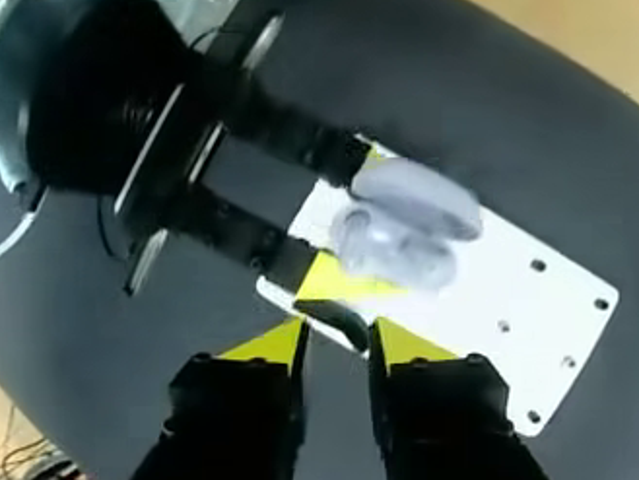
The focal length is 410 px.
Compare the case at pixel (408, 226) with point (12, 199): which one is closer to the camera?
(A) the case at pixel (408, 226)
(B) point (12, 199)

A

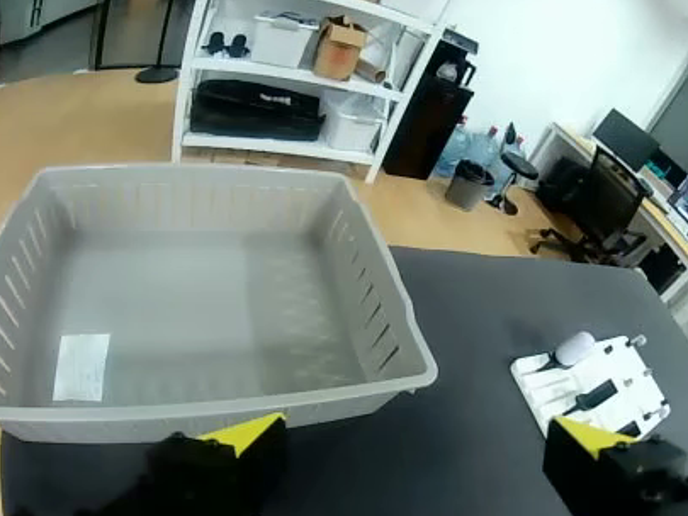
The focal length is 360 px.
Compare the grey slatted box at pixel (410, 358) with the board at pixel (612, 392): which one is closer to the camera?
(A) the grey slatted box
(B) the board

A

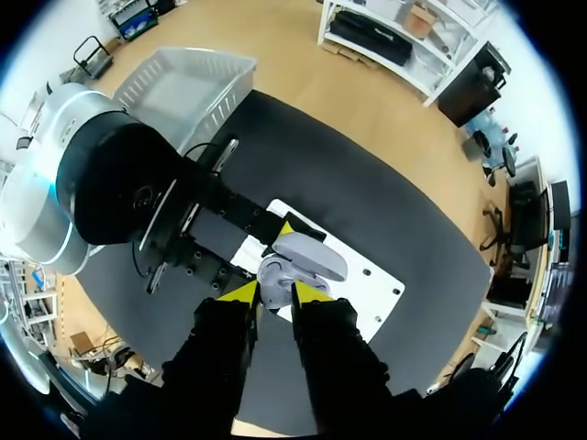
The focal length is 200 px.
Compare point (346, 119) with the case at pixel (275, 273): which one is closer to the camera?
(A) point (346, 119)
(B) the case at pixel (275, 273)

B

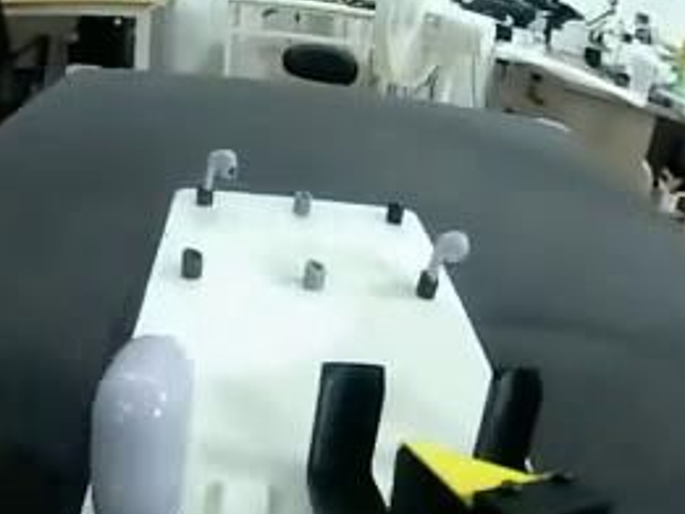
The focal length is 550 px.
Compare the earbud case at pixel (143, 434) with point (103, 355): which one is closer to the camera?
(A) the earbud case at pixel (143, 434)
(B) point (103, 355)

A

